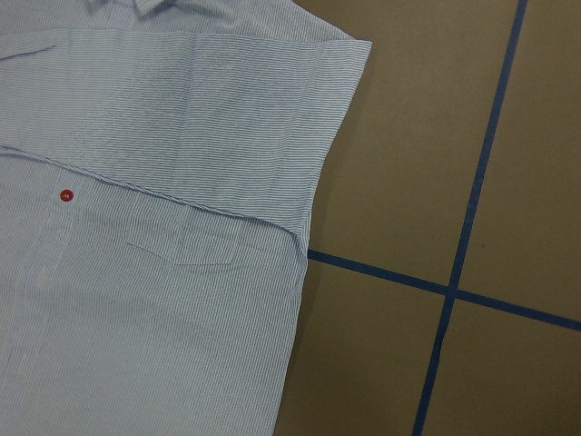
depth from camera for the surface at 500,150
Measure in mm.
457 millimeters
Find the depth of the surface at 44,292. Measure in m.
0.433 meters
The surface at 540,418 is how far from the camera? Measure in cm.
43.4 centimeters
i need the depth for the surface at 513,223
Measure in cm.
45.1 centimeters
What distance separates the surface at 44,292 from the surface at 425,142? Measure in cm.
43.1 centimeters
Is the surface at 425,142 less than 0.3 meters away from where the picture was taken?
No
